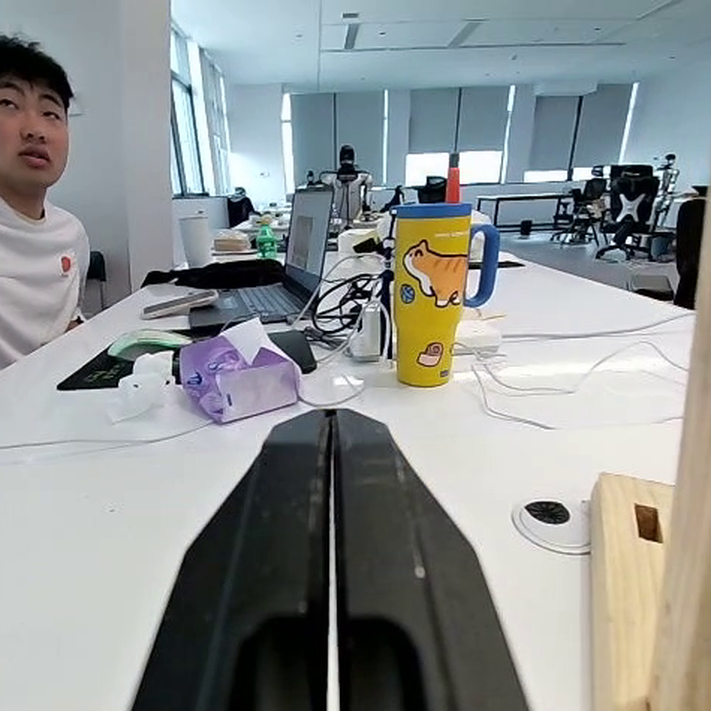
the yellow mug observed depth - 488 mm.
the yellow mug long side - 205 mm.
